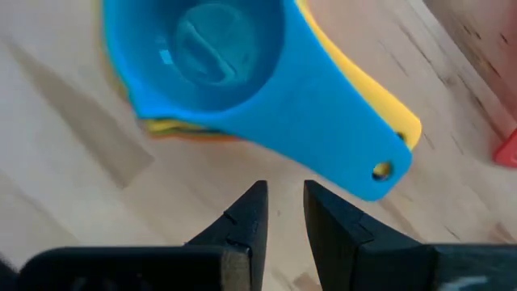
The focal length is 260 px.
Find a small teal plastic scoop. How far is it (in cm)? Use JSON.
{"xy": [224, 65], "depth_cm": 11.3}
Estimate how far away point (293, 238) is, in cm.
17.8
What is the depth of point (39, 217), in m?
0.179
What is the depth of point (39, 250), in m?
0.183
